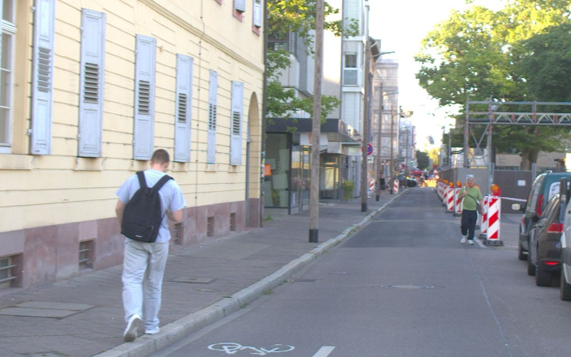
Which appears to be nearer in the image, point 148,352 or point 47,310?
point 148,352

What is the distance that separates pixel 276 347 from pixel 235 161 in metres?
19.7

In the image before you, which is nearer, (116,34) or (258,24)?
(116,34)

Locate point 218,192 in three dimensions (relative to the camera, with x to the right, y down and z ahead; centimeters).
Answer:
(-148, 30, 2909)

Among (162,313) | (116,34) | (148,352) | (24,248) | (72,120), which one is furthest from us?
(116,34)

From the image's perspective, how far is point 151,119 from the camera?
21816 mm

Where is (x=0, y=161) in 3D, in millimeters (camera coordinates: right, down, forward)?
(-3142, -184, 14602)

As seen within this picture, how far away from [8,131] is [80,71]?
2.24 meters

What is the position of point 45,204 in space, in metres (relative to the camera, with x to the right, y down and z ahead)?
(-2.96, 0.32, 16.34)

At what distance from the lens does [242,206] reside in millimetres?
32553

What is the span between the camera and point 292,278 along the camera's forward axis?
20569mm

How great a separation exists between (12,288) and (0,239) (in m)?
0.87

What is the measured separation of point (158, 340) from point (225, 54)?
60.6 ft

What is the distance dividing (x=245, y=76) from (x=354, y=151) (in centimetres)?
4443

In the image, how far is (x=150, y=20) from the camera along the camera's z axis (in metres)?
22.0

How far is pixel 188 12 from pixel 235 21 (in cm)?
628

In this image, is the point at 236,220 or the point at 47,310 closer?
the point at 47,310

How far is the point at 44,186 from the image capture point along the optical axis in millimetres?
16302

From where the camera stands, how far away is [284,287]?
1864cm

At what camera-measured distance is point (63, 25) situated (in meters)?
16.5

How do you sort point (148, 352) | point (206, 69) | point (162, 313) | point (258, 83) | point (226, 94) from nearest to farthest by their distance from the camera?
point (148, 352) < point (162, 313) < point (206, 69) < point (226, 94) < point (258, 83)

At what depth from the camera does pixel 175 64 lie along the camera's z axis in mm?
24116

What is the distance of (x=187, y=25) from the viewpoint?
82.7 ft
